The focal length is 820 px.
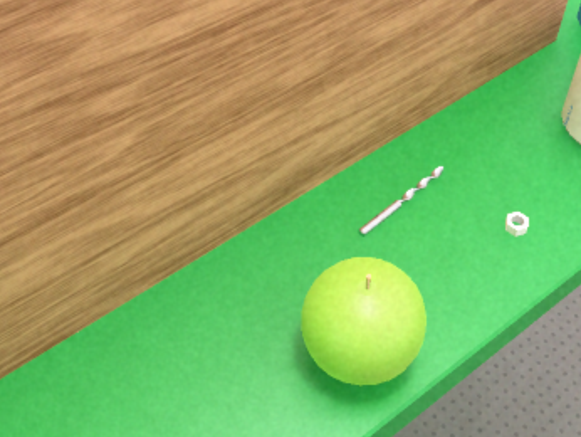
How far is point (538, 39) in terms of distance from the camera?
1.972 ft

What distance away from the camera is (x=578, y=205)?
52.0 centimetres

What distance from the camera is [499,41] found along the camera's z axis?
0.564 meters

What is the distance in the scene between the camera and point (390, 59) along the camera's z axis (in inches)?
19.30

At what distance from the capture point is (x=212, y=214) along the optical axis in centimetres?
47.7

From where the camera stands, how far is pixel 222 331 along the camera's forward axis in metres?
0.467

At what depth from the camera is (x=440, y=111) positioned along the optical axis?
1.880 feet

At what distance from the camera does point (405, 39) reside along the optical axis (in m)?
0.486
